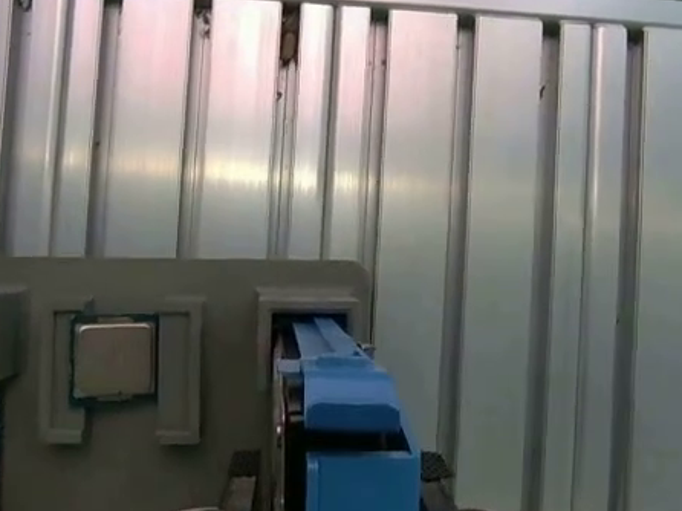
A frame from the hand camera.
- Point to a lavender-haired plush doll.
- This photo doesn't show any lavender-haired plush doll.
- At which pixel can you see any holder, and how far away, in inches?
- (118, 299), 10 inches
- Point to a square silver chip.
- (113, 357)
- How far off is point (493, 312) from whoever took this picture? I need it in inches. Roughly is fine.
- 11 inches
